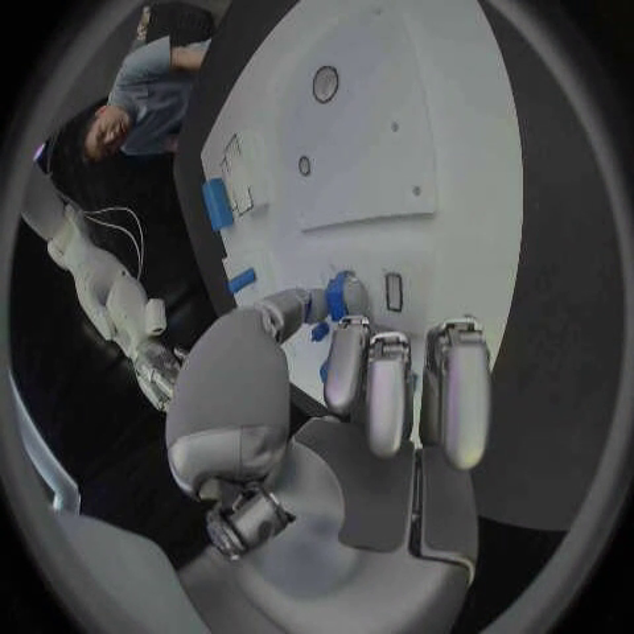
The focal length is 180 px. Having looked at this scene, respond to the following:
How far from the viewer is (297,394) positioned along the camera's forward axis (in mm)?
400

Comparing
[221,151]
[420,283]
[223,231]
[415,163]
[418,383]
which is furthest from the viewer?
[223,231]

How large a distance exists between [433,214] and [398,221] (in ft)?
0.07

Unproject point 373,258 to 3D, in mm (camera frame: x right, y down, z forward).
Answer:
(38, -34, 123)

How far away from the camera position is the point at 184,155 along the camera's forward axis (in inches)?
11.86

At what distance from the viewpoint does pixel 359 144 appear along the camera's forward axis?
0.293 feet

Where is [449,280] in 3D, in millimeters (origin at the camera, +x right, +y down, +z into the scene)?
(80, -19, 94)

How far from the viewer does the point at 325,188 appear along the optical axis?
0.388 feet

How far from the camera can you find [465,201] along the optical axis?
0.07m

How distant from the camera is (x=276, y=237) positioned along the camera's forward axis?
185 millimetres

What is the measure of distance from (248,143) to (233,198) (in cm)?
7.9

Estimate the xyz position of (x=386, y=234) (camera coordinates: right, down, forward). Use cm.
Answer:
(4.4, -4.4, 11.0)

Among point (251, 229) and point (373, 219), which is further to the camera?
point (251, 229)

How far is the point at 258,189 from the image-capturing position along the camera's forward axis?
0.16 m

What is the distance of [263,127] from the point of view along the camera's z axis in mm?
132

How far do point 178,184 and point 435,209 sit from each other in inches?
26.02

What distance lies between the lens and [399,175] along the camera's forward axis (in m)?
0.08

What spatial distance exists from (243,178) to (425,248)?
0.18m

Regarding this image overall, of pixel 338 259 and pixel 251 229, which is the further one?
pixel 251 229

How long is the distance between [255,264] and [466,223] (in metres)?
0.24

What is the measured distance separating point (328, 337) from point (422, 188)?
152 millimetres

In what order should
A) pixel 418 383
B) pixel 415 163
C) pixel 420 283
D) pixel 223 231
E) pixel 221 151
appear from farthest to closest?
1. pixel 223 231
2. pixel 221 151
3. pixel 418 383
4. pixel 420 283
5. pixel 415 163

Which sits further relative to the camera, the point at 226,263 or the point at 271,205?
the point at 226,263
